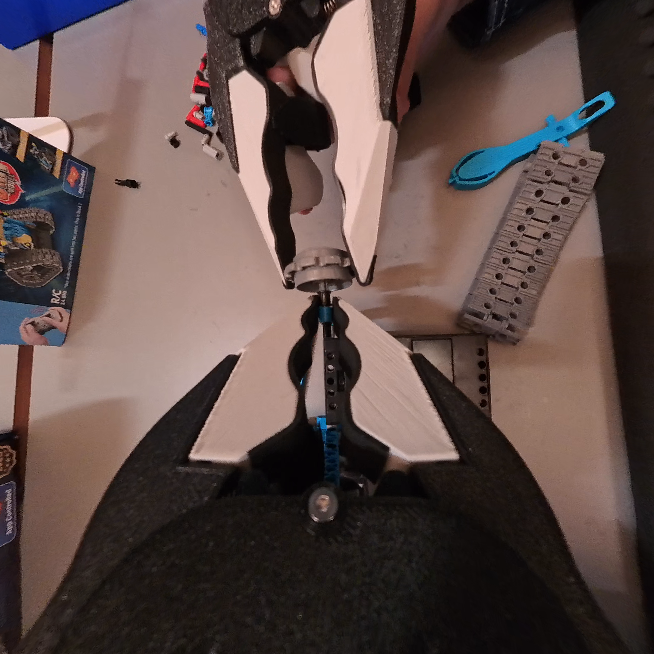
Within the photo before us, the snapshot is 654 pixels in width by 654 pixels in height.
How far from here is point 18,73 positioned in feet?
1.038

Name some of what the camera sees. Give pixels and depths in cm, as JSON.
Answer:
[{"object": "grey track strip", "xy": [530, 244], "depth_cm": 18.5}, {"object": "wheel", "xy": [320, 270], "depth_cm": 13.4}, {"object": "blue sleeve", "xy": [324, 314], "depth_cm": 13.9}, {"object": "printed toy box", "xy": [39, 230], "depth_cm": 24.8}]

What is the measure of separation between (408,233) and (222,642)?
0.741 feet

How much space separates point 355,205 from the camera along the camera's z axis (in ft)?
0.383

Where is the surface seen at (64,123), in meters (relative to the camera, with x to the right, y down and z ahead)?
(-0.278, -0.216, 0.291)

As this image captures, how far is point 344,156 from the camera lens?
11.4 cm

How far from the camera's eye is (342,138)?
11.3cm

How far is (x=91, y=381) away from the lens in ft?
0.866

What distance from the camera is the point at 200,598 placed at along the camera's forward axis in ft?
0.134

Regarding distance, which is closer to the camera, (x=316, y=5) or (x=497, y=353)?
(x=316, y=5)

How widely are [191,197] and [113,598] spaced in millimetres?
287

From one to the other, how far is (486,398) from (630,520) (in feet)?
0.378

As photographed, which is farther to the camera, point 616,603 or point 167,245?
point 167,245

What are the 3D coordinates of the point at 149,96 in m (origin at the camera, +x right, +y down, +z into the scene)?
(-0.179, -0.232, 0.276)

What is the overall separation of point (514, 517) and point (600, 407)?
19.2cm

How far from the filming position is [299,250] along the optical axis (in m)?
0.232

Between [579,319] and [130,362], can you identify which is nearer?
[579,319]

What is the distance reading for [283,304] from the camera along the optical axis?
231 mm
